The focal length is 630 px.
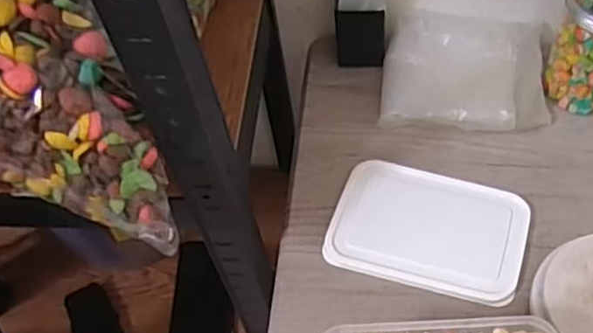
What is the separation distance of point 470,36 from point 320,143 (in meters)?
0.208

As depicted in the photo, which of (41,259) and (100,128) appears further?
(41,259)

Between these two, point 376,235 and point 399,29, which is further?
point 399,29

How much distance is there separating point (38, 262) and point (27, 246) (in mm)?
28

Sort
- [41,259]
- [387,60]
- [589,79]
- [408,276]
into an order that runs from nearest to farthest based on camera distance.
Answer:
[408,276]
[589,79]
[387,60]
[41,259]

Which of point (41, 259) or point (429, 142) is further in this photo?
point (41, 259)

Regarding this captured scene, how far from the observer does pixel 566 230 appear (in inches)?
23.35

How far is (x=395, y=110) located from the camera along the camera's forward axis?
2.212 ft

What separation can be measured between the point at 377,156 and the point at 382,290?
0.159 meters

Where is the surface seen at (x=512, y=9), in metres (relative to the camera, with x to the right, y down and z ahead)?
(0.245, -0.179, 0.702)

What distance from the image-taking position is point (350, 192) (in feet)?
2.058

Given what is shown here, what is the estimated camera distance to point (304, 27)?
0.808m

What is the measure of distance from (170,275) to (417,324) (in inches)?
20.99

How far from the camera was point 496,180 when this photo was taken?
2.101ft

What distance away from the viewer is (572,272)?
52.1cm

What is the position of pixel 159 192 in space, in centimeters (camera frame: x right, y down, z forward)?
(-9.4, 2.0, 48.1)

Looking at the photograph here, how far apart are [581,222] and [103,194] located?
0.435 m

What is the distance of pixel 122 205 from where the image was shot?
485mm

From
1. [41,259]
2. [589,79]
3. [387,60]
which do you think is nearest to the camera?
[589,79]

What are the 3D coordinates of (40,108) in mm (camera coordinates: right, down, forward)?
(-157, -34, 450)

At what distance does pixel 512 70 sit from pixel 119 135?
42.2 cm

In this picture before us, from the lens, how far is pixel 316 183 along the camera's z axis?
0.662m

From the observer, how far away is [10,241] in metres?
0.977
